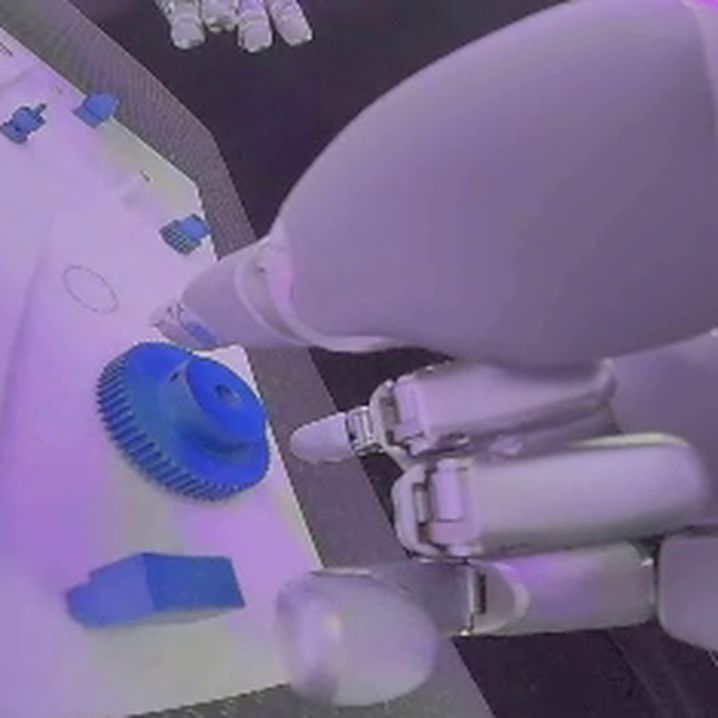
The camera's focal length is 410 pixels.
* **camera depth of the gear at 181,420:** 12.7 cm
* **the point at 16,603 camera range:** 7.0 cm
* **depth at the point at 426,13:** 79.4 cm
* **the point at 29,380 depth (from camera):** 10.8 cm
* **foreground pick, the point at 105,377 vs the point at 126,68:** the point at 105,377
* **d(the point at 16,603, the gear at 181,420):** 6.8 cm
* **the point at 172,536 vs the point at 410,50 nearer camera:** the point at 172,536
